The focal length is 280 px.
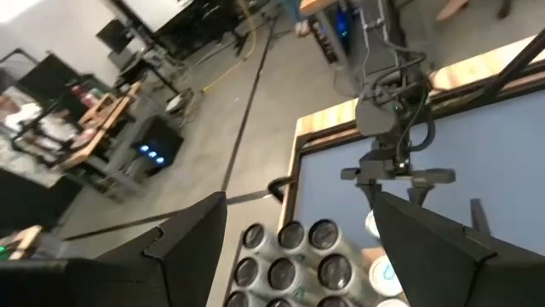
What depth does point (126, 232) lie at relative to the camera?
278.2cm

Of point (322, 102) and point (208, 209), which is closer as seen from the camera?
point (208, 209)

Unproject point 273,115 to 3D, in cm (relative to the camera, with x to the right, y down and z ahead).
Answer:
(-1.2, -39.0, 260.4)

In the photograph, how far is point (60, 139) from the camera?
261.0 centimetres

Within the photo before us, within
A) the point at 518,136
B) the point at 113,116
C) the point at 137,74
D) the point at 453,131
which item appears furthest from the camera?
the point at 137,74

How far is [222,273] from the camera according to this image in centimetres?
175.4

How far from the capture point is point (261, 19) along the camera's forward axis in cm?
414.0

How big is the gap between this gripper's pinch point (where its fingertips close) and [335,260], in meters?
0.328

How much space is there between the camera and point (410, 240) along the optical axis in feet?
0.268

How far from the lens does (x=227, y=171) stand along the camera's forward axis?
7.949ft

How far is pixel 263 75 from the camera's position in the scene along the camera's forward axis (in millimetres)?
3348

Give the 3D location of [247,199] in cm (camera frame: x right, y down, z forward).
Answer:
(-20.6, 31.3, 205.9)

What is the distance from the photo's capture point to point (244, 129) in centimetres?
276.0

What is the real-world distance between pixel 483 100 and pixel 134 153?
310.8 centimetres

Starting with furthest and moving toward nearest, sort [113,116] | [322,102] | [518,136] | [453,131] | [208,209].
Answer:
[113,116], [322,102], [453,131], [518,136], [208,209]

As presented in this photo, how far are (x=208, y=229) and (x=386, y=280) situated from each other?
358 millimetres

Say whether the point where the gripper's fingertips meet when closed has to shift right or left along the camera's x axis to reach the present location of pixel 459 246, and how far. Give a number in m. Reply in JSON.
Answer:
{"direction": "right", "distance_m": 0.033}

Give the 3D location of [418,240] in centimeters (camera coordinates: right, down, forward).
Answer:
(4.1, 2.4, 7.8)

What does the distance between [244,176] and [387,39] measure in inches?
72.55

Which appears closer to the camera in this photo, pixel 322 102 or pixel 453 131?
pixel 453 131

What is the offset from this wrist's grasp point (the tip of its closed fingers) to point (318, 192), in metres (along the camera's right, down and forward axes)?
(0.109, 0.079, 0.658)

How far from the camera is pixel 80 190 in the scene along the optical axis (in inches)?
155.86

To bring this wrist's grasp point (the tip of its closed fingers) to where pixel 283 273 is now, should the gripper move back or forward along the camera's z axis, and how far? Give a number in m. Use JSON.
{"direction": "forward", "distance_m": 0.328}

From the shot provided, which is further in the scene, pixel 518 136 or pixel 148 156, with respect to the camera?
pixel 148 156

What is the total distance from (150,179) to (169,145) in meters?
0.513

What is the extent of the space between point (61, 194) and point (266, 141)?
10.435ft

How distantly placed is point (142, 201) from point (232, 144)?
4.132 feet
